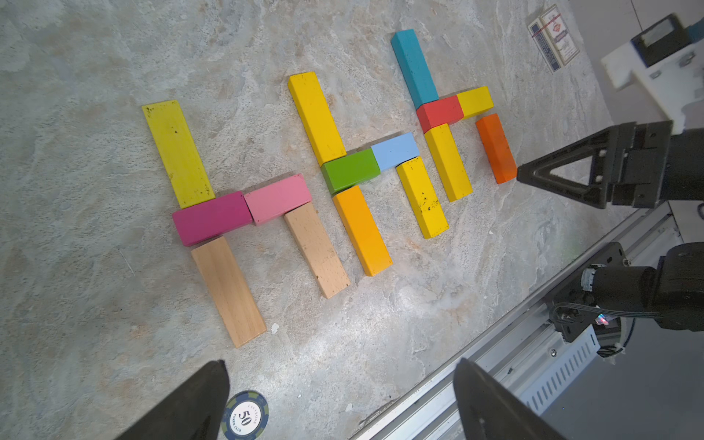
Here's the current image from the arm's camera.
(1) From the image, estimate how long the pink block at (282, 196) really is.
[A] 6.0cm
[B] 10.2cm
[C] 3.5cm
[D] 17.4cm
Solution: [A] 6.0cm
(2) In the real world, how wide is the green bar at (350, 170)?
[A] 1.6cm
[B] 3.2cm
Solution: [B] 3.2cm
(3) dist the green bar at (350, 170) to the pink block at (282, 196)?
[A] 3.1cm
[B] 4.9cm
[C] 1.9cm
[D] 7.9cm
Solution: [D] 7.9cm
(4) the depth at the green bar at (350, 170)?
[A] 15.9cm
[B] 27.0cm
[C] 9.4cm
Solution: [B] 27.0cm
(5) What's the distance to the pink block at (282, 196) from the camera position?
[A] 10.9cm
[B] 24.4cm
[C] 36.6cm
[D] 16.3cm
Solution: [B] 24.4cm
